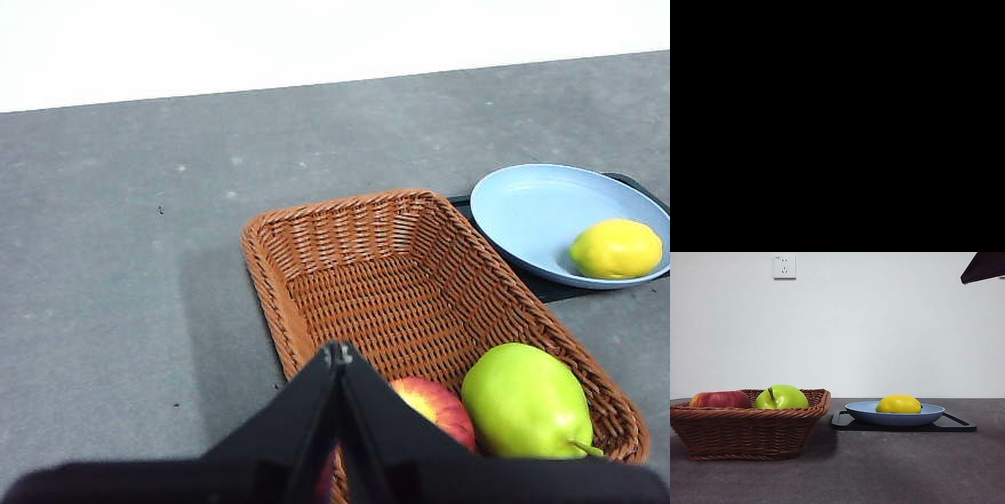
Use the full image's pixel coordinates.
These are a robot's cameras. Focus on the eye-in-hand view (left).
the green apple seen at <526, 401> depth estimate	30cm.
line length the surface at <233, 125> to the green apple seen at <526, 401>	55cm.
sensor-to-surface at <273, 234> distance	46cm.
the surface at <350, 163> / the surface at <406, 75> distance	30cm.
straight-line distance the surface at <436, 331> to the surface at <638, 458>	17cm.
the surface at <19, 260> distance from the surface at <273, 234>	25cm.
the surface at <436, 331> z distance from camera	43cm.
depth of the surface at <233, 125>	71cm.
